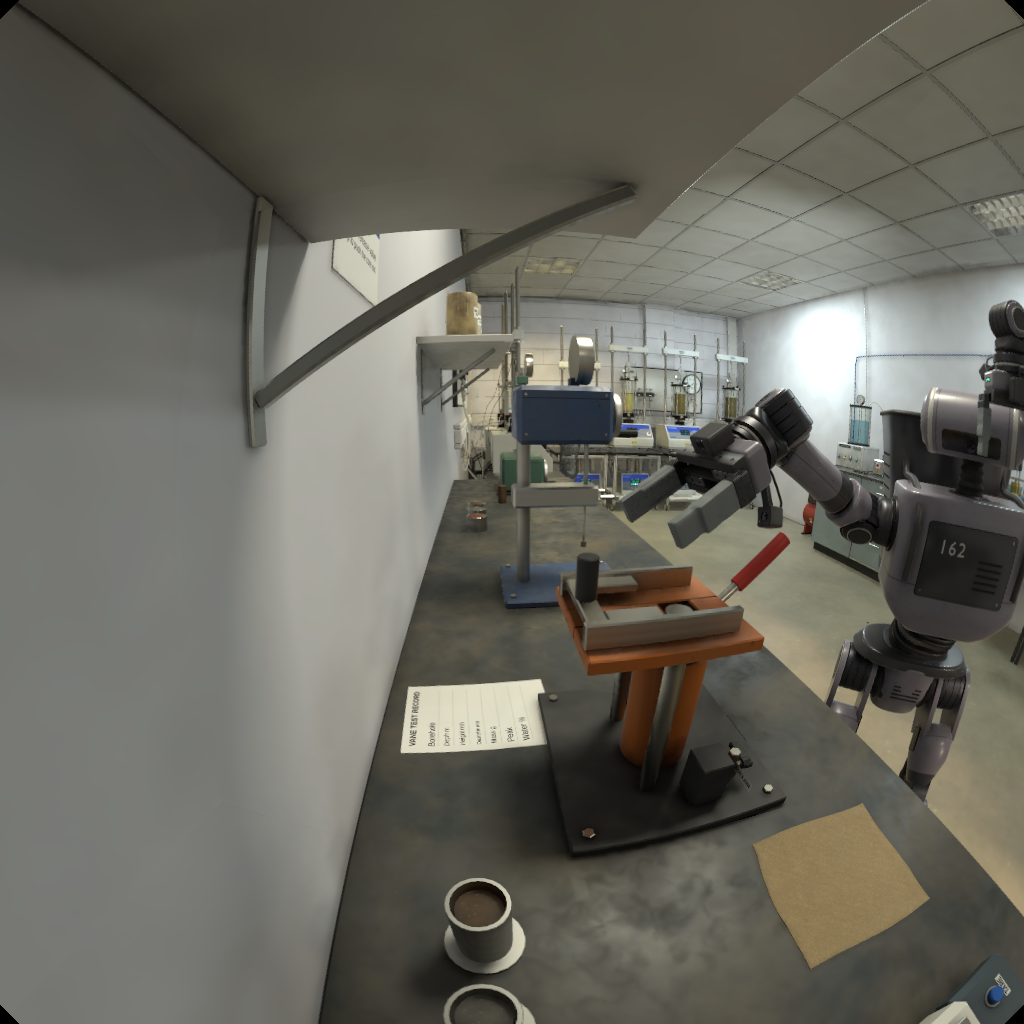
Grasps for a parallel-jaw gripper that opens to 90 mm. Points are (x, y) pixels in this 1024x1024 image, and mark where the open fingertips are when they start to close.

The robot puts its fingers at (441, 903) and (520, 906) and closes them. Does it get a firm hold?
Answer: Yes

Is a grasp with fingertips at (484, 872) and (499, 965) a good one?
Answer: Yes

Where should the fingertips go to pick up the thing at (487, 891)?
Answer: [[435, 928], [526, 917]]

